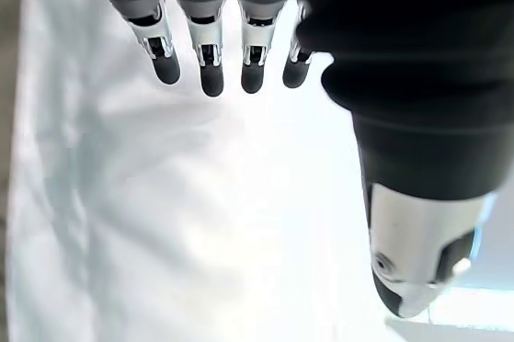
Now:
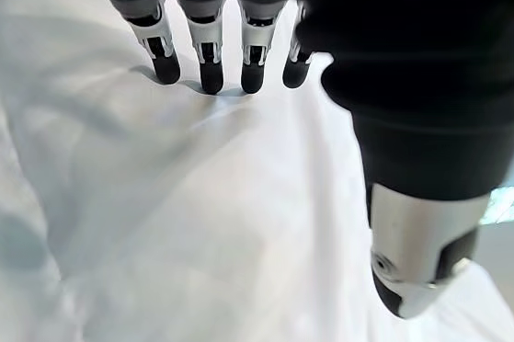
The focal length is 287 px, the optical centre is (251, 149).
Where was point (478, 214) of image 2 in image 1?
on the gripper
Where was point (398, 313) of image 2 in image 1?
on the gripper
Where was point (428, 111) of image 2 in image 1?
on the gripper
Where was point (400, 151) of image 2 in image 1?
on the gripper
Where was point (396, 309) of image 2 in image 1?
on the gripper
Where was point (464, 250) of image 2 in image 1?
on the gripper
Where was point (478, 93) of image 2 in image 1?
on the gripper
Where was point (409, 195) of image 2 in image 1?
on the gripper
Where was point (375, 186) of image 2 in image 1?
on the gripper
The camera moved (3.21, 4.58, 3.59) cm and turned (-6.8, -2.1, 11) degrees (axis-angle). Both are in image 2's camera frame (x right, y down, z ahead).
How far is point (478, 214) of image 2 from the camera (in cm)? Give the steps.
In image 1: it moves with the camera, so can't triangulate
Depth ≈ 6.4 cm
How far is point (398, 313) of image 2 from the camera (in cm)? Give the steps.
In image 1: it moves with the camera, so can't triangulate
Depth ≈ 9.1 cm
